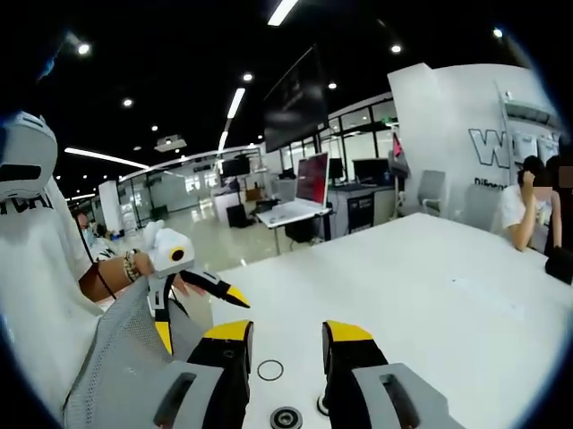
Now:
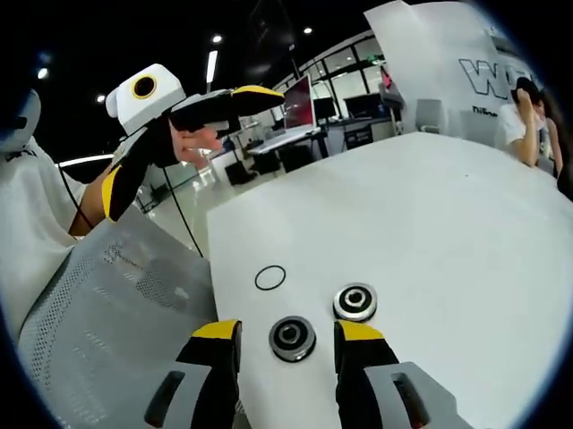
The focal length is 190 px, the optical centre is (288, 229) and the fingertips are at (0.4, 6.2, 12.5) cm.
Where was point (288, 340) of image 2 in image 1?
[284, 422]
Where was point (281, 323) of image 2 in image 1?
[279, 410]
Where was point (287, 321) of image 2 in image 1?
[284, 410]
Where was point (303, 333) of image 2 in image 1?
[295, 419]
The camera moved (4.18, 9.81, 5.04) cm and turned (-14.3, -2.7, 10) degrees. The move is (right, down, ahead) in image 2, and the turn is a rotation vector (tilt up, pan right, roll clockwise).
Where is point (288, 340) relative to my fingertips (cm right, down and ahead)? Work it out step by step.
In image 1: (284, 422)
Lens distortion: too large to triangulate
Estimated depth ~ 14.4 cm
Right of the camera ~ 0.0 cm
Down from the camera ~ 9.7 cm
From the fingertips = (right, down, depth) - fingertips = (0.0, 9.7, 14.4) - (0.4, 6.2, 12.5) = (-0.4, 3.5, 1.9) cm
Between the fingers? no
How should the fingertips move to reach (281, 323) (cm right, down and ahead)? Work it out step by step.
In image 1: (279, 410)
Lens distortion: too large to triangulate
Estimated depth ~ 16.2 cm
Right of the camera ~ -0.6 cm
Down from the camera ~ 8.8 cm
From the fingertips = (right, down, depth) - fingertips = (-0.6, 8.8, 16.2) - (0.4, 6.2, 12.5) = (-1.0, 2.6, 3.7) cm
Between the fingers? no
